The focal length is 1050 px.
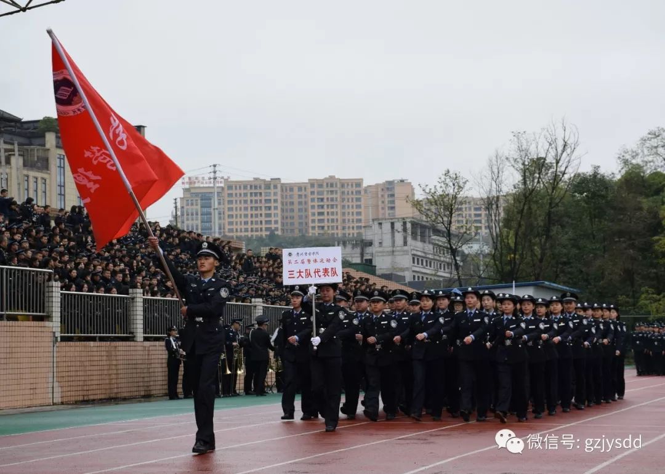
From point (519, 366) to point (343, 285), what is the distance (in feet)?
71.6

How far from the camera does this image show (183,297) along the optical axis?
1236 cm

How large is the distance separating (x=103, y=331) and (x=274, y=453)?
42.3 ft

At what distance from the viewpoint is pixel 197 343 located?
11914 millimetres

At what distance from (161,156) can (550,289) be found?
1949 centimetres

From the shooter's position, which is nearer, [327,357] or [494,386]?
[327,357]

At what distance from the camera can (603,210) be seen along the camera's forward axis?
6444 cm

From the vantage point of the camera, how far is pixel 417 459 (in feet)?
36.7

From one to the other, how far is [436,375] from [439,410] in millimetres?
576

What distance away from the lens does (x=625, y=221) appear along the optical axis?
6169 centimetres

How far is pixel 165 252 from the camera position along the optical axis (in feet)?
98.9

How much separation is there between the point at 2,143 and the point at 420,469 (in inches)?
1512

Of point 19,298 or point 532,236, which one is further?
point 532,236

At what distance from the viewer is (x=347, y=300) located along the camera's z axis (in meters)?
18.5

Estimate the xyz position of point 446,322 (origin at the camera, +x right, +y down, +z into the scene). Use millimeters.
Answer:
(1851, 1392, 16984)

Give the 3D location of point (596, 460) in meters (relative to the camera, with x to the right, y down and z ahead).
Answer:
(2.77, 2.35, 11.00)

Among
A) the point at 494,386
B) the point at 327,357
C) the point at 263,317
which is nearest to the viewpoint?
the point at 327,357

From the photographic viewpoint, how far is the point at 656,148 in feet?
242

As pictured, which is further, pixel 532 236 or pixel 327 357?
pixel 532 236

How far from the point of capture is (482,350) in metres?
16.6

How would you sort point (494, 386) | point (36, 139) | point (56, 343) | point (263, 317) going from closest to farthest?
point (494, 386) < point (56, 343) < point (263, 317) < point (36, 139)

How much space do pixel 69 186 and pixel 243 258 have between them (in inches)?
1045

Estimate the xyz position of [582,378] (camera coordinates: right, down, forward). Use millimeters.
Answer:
(4886, 2778, 20516)
